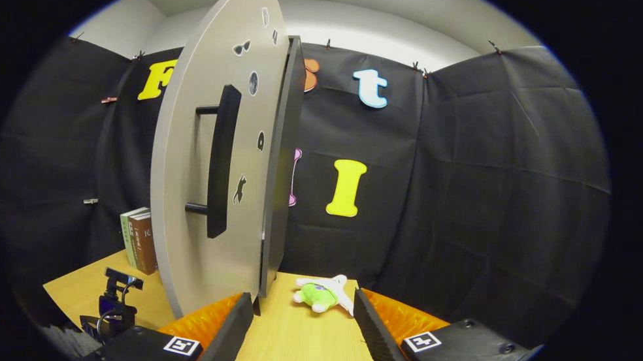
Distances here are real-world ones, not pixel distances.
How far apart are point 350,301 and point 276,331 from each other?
0.26 meters

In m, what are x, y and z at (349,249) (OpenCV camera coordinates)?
(0.137, 0.356, 0.916)

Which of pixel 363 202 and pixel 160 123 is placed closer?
pixel 160 123

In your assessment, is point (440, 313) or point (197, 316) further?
point (440, 313)

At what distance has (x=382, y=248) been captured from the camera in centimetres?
94.9

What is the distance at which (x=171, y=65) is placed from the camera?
74.1 centimetres

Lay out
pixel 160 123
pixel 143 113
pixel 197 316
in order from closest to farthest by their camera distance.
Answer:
pixel 197 316 → pixel 160 123 → pixel 143 113

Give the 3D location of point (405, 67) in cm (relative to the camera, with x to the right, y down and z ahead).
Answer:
(47.4, -71.0, 92.9)

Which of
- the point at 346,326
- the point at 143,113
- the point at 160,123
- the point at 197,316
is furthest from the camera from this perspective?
the point at 143,113

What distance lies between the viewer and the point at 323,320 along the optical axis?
1.642 feet

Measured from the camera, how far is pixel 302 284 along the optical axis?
616 mm

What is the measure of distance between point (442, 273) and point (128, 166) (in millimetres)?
1554

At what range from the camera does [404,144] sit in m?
0.93

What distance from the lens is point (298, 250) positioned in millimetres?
883

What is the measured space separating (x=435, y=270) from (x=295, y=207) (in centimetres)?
66.5

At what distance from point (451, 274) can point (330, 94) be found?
0.99 metres

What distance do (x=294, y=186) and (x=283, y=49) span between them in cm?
61.0

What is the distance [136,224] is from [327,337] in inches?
28.71

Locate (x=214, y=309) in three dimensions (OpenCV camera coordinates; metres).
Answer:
(-0.065, 0.090, 0.094)

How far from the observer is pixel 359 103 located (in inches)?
35.36

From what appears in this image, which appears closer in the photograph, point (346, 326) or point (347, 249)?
point (346, 326)

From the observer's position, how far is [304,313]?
0.53m

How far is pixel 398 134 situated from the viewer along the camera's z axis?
920 millimetres
